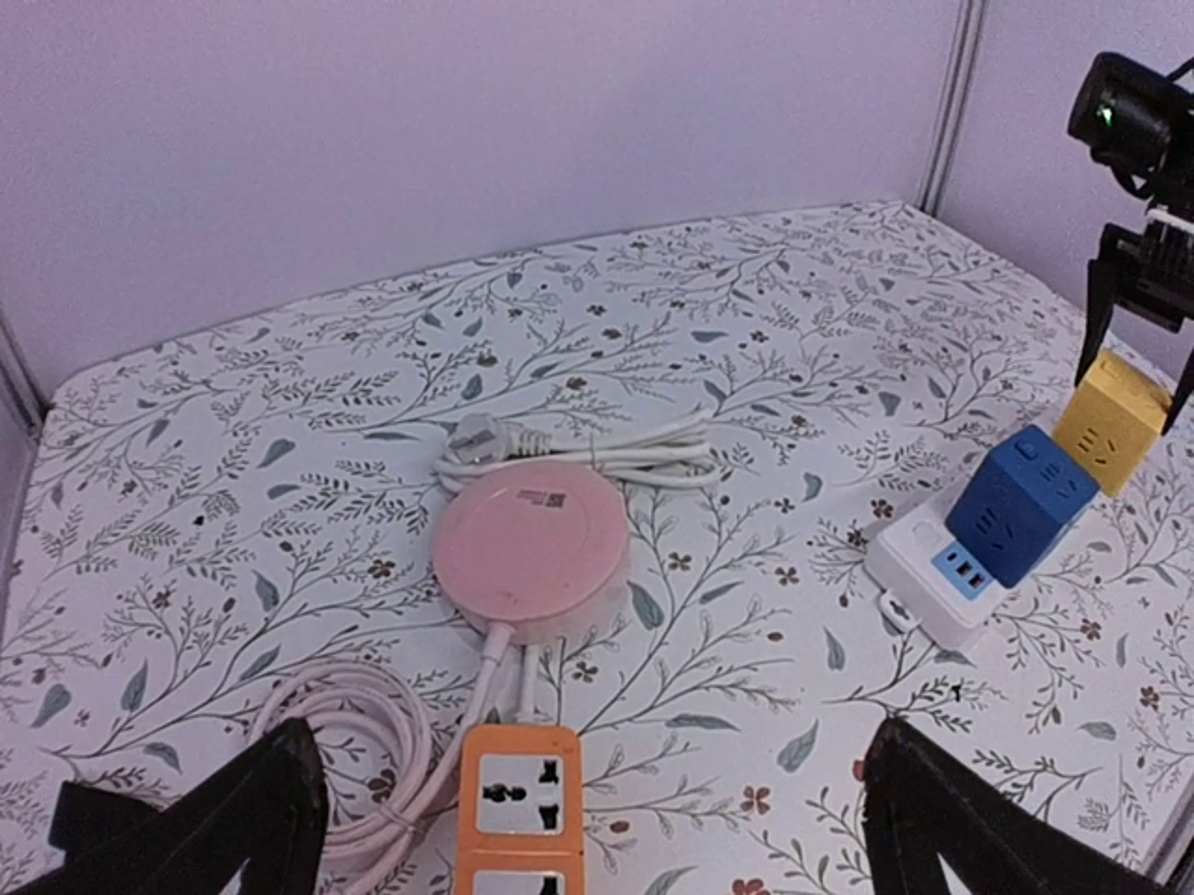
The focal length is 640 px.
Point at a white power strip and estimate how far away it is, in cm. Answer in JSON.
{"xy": [943, 592], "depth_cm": 29.9}
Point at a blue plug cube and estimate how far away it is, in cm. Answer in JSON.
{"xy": [1030, 493], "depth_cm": 27.3}
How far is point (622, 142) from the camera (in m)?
0.606
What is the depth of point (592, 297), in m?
0.561
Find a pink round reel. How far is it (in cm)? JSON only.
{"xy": [532, 541], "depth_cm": 31.0}
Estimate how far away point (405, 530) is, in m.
0.358
